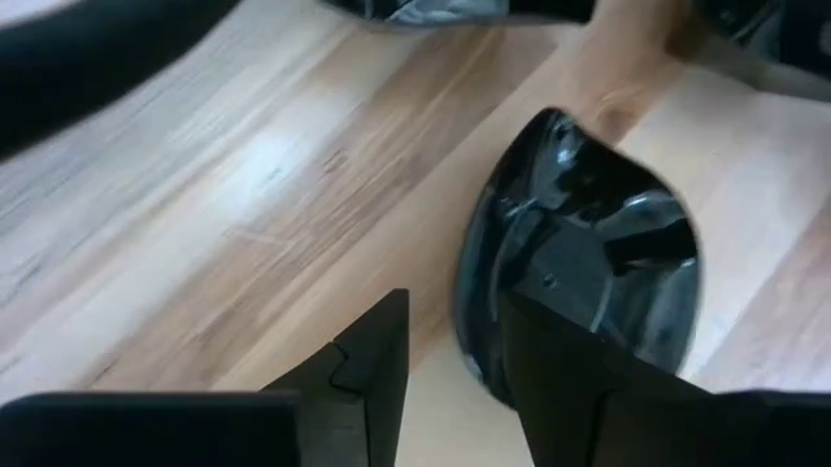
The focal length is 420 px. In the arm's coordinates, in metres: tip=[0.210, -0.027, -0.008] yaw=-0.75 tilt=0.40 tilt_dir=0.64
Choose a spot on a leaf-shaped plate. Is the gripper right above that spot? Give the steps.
Leaf-shaped plate: at (586, 195)
Going straight down, the gripper lands at: (440, 298)
Offset right in the picture ≈ 0.046 m
Offset up in the picture ≈ 0.034 m
Picture right, in the arm's axes = (cos(yaw), sin(yaw)) = (cos(-0.75), sin(-0.75)) = (0.732, -0.682)
Picture up, in the arm's axes = (-sin(yaw), cos(yaw)) = (0.682, 0.732)
Move = offset right · picture right + offset up · picture up = 0.046 · (0.732, -0.682) + 0.034 · (0.682, 0.732) = (0.057, -0.006) m
Goal = tip + move = (0.210, -0.027) + (0.057, -0.006) = (0.267, -0.033) m
Length of the move = √(0.057² + (-0.006)²) = 0.057 m
Lined up (within 0.02 m)? 0.057 ≥ 0.02, so no
